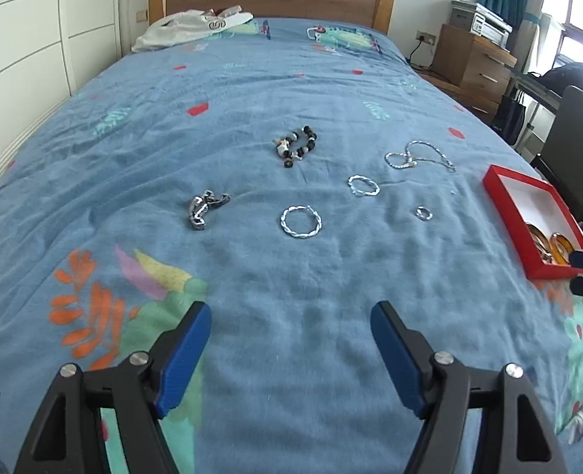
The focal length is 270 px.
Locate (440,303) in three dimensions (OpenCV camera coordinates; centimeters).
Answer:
(14.1, 6.4, 21.9)

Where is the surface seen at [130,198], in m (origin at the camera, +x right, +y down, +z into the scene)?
(-0.184, -0.043, 0.264)

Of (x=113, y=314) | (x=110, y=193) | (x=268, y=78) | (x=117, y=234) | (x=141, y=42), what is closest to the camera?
(x=113, y=314)

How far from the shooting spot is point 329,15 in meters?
1.23

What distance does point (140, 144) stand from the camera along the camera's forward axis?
0.33 meters

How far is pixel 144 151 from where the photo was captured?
0.31m

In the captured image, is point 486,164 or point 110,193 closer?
point 110,193

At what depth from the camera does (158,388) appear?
0.06 meters

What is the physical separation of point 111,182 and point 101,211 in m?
0.04

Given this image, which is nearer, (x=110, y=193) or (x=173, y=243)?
(x=173, y=243)

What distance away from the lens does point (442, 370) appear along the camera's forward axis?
0.07 m

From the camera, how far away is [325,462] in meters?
0.13

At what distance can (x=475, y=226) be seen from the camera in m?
0.28

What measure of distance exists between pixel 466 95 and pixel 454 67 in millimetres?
214

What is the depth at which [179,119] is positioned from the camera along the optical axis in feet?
1.24

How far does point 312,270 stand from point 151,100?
0.49 m

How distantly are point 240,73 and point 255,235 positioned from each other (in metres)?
0.52

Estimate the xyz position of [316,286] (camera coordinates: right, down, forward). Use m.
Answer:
(0.021, 0.043, 0.225)

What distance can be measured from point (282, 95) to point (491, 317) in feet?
1.64

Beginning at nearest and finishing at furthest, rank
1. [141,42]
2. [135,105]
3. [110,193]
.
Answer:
[110,193]
[135,105]
[141,42]

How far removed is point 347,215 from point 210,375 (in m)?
0.20

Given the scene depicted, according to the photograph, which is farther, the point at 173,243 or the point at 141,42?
the point at 141,42

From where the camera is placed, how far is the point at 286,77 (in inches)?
22.08
